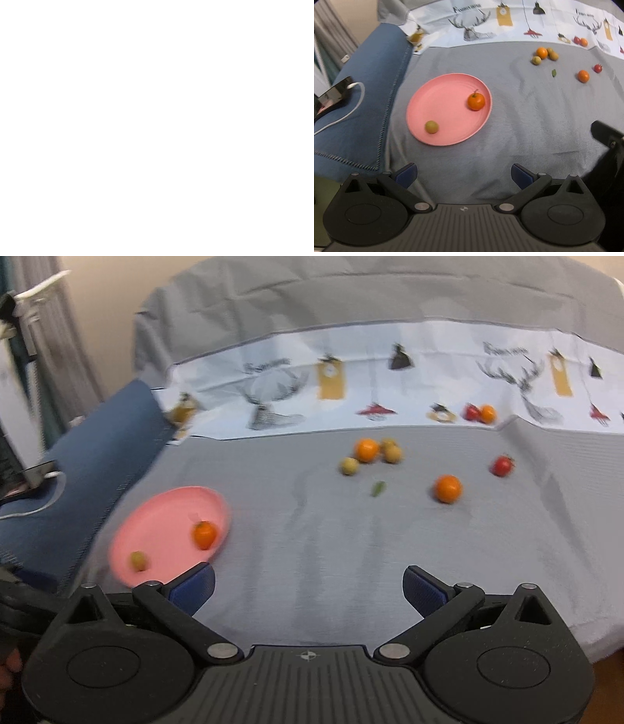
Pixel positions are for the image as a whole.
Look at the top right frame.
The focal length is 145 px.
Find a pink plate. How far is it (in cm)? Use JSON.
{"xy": [438, 97], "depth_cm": 35.5}
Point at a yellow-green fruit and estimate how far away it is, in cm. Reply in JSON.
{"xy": [431, 126], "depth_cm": 30.3}
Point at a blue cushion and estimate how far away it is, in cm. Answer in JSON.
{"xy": [375, 87], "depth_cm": 29.7}
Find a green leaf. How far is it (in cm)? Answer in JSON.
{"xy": [553, 72], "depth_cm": 33.7}
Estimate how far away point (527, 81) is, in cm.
34.0
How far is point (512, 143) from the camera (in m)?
0.278
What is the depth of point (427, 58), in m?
0.444
